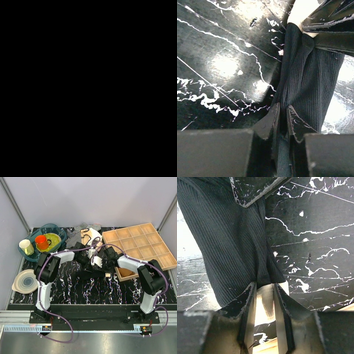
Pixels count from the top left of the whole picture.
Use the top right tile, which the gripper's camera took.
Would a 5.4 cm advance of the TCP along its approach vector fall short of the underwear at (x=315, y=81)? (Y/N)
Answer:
N
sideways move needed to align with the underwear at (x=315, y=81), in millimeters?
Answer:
Right: 34 mm
